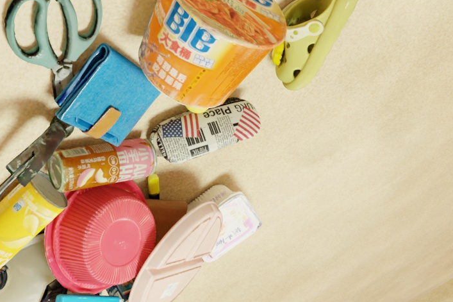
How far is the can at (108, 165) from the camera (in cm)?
82.0
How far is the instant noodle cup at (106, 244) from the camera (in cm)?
87.9
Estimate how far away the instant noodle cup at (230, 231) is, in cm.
110.4
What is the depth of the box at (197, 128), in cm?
85.4
